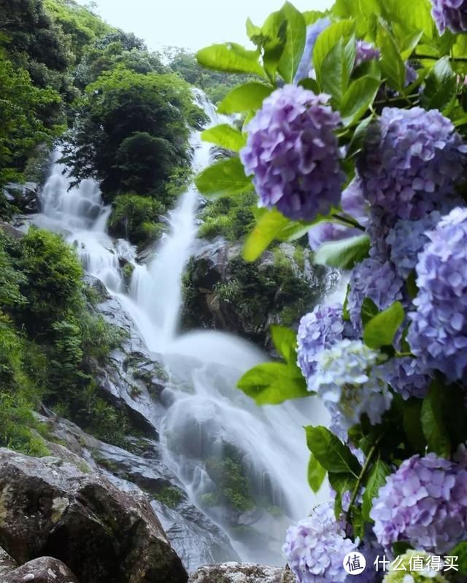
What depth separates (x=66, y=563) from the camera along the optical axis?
6.63 feet

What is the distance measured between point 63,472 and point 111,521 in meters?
0.28

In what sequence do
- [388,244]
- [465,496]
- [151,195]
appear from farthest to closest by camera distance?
[151,195] > [388,244] > [465,496]

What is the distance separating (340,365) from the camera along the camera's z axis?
0.33 meters

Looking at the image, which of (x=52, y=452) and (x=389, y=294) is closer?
(x=389, y=294)

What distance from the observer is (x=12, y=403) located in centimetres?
398

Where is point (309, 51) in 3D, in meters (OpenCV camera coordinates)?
(0.06, -0.19, 0.44)

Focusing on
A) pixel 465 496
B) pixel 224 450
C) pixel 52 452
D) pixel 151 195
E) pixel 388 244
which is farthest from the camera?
pixel 151 195

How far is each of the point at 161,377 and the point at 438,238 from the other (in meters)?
5.28

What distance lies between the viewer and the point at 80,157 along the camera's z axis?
7.95m

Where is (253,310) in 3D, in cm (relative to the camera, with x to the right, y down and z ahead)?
(22, 21, 624)

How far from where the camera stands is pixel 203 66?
0.46 m

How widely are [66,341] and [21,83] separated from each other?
2.32m

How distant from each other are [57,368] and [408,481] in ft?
16.0

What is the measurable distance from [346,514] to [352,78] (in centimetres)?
31

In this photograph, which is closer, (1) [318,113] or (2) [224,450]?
(1) [318,113]

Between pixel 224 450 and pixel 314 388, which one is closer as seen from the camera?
pixel 314 388

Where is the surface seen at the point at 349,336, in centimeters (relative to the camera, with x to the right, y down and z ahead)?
(8, 3, 41)

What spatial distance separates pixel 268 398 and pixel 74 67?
977 centimetres

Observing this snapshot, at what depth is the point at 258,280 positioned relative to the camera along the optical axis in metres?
6.27

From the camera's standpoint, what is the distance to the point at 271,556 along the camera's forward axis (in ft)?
14.1

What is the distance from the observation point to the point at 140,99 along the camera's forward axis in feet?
27.0

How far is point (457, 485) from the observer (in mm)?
312
